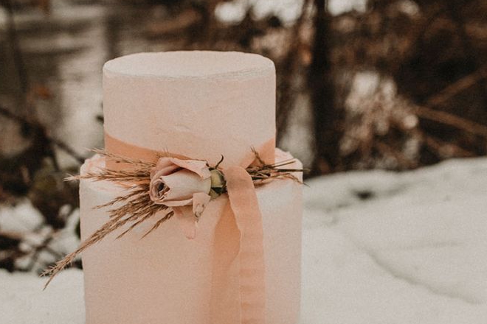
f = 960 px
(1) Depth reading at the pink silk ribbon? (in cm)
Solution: About 85.0 cm
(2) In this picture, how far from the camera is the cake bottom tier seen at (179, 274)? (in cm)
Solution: About 85.9 cm
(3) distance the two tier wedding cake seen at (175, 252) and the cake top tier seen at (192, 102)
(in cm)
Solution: About 13.4 cm
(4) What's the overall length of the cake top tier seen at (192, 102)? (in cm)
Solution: About 15.3 cm
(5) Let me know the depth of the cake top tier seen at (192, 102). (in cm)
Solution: About 84.8 cm
